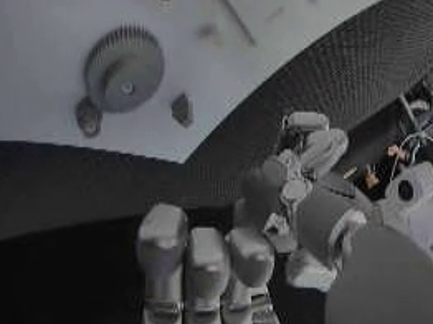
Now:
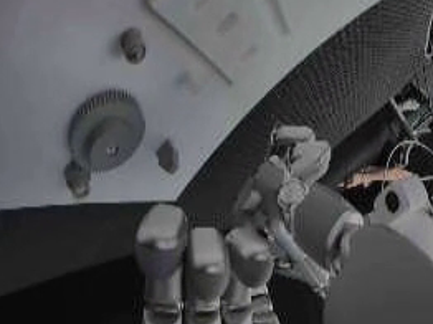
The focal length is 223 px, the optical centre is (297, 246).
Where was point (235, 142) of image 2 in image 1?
[250, 109]
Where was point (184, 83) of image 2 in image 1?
[209, 34]
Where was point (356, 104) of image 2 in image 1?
[369, 92]
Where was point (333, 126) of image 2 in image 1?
[346, 110]
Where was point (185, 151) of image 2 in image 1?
[201, 106]
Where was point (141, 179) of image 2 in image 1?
[153, 129]
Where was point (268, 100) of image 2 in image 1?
[287, 69]
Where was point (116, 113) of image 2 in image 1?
[137, 51]
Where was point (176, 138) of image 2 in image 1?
[193, 90]
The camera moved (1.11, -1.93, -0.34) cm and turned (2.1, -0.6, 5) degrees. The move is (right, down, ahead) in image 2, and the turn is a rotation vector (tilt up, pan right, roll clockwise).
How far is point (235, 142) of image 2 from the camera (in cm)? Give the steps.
Same point in image 1: (250, 109)
Lens distortion: too large to triangulate
Depth by eye ≈ 29.1 cm
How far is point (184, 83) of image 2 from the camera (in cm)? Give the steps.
Same point in image 1: (209, 34)
Lens distortion: too large to triangulate
Depth by eye ≈ 15.3 cm
